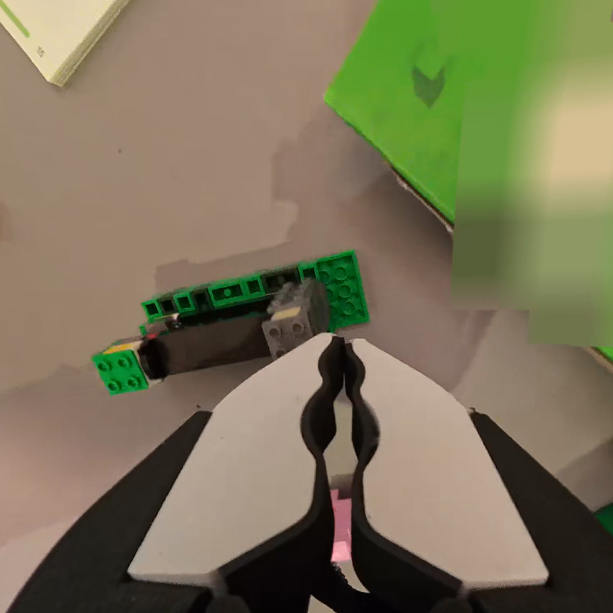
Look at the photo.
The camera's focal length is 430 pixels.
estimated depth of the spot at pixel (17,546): 28.0 cm.
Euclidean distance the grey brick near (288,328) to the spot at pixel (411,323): 7.7 cm.
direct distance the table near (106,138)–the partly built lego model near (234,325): 10.1 cm.
